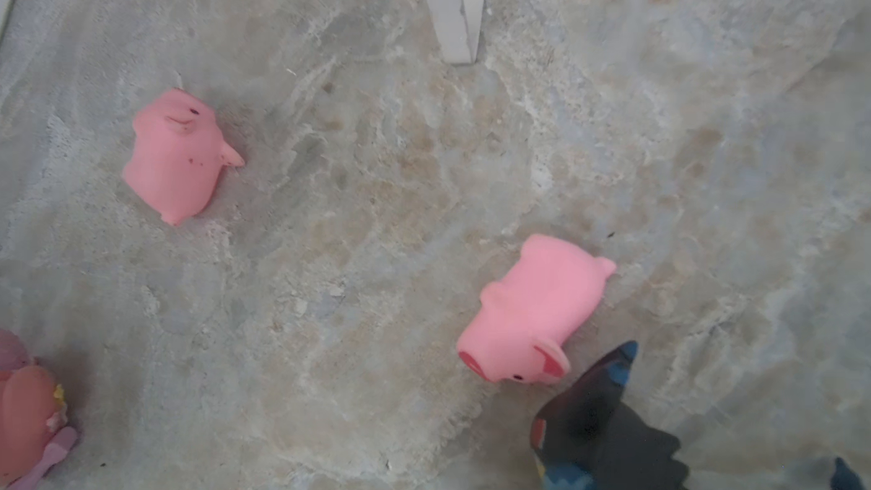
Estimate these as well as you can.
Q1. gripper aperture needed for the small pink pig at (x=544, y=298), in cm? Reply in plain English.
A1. The small pink pig at (x=544, y=298) has a width of 2.8 cm.

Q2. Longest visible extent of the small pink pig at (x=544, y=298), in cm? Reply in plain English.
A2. The longest visible dimension of the small pink pig at (x=544, y=298) is 4.1 cm.

